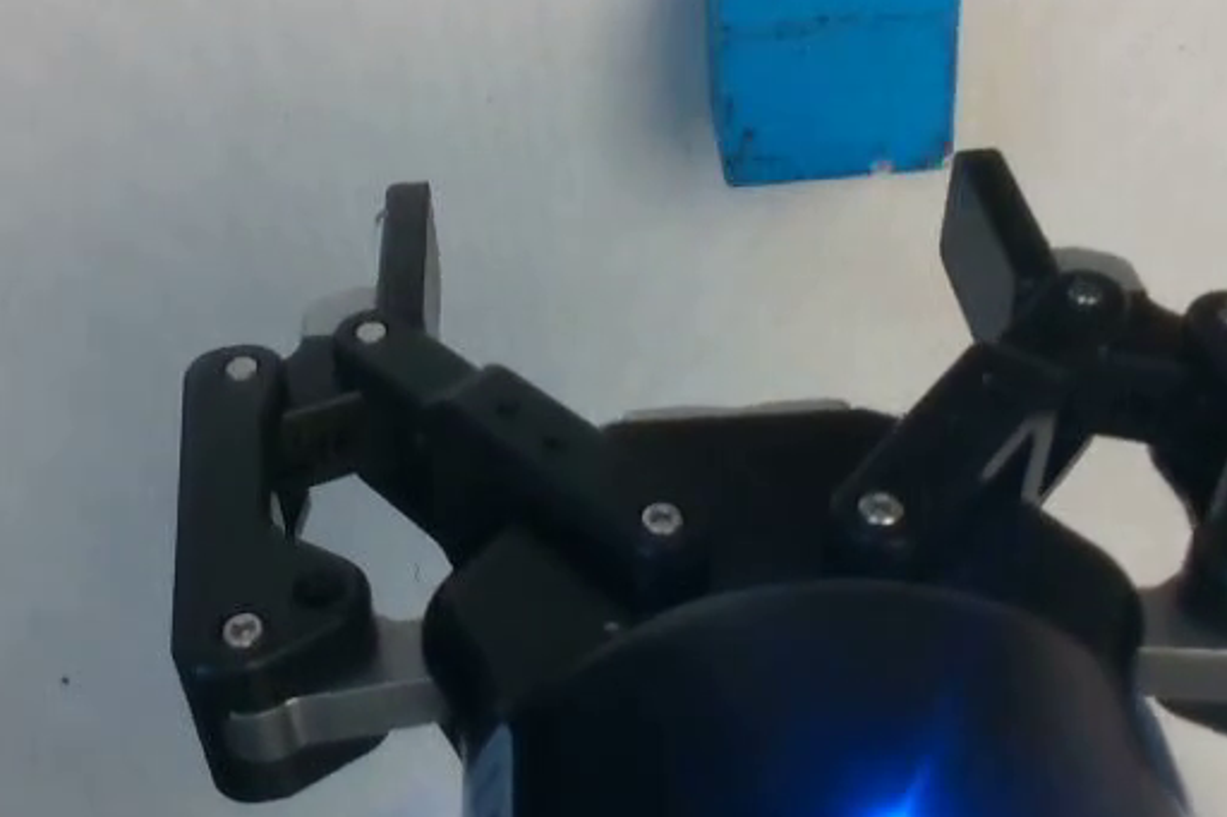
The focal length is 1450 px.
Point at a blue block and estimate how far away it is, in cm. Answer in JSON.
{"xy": [827, 32], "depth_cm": 30.8}
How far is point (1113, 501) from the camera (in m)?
0.423
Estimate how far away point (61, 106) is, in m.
0.387
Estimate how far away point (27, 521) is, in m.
0.462
